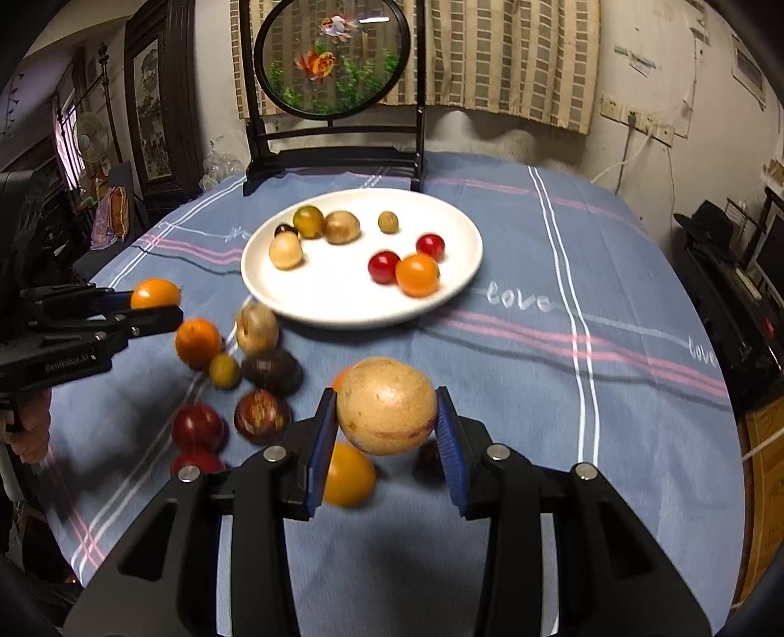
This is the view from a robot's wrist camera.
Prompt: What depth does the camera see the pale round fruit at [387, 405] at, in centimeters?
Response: ~10.1 centimeters.

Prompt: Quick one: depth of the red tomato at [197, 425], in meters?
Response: ~0.160 meters.

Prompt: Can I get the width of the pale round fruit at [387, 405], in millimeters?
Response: ~37 millimeters.

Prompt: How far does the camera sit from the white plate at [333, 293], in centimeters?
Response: ~28.7 centimeters.

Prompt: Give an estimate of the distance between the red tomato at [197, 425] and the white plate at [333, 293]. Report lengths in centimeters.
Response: ~17.4 centimeters.

